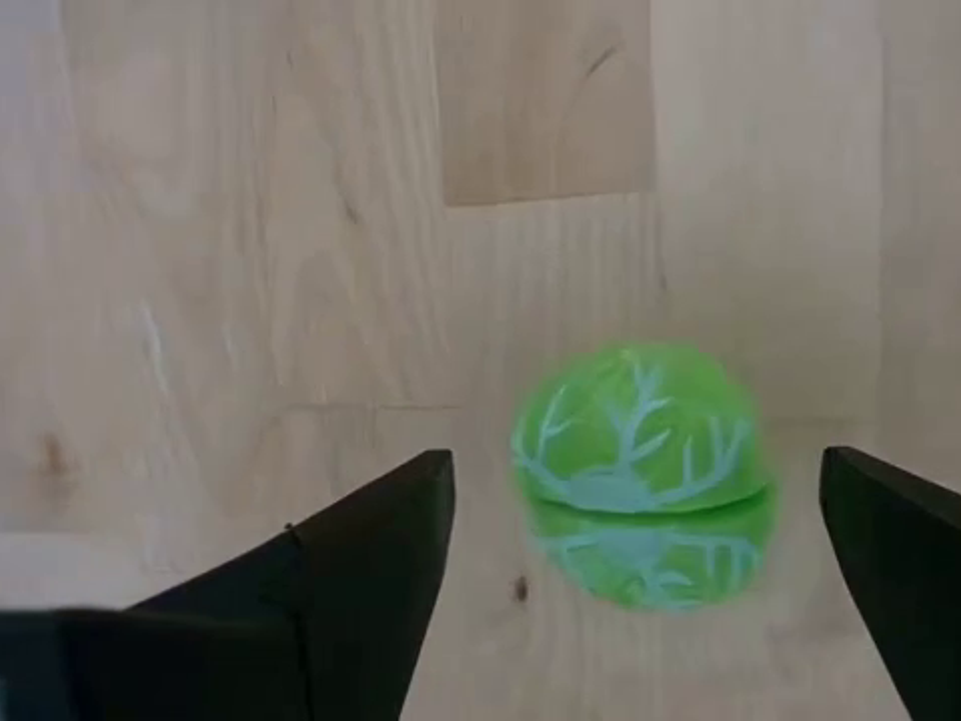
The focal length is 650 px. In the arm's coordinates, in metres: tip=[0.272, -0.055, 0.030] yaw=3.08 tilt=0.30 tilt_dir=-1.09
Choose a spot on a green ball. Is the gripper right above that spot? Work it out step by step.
Green ball: pixel (643, 479)
Where the gripper would land: (637, 472)
Error right in the picture ≈ 0.001 m
Error up in the picture ≈ -0.002 m
Picture right, in the arm's axes = (cos(yaw), sin(yaw)) = (cos(3.08), sin(3.08)) = (-0.998, 0.062)
Picture up, in the arm's axes = (-sin(yaw), cos(yaw)) = (-0.062, -0.998)
Move = error right × picture right + error up × picture up = 0.001 × (-0.998, 0.062) + (-0.002) × (-0.062, -0.998) = (-0.001, 0.002) m
New position = tip + move = (0.272, -0.055) + (-0.001, 0.002) = (0.271, -0.053) m
Distance to move = √((-0.001)² + 0.002²) = 0.002 m
Lined up (within 0.02 m)? 0.002 < 0.02, so yes
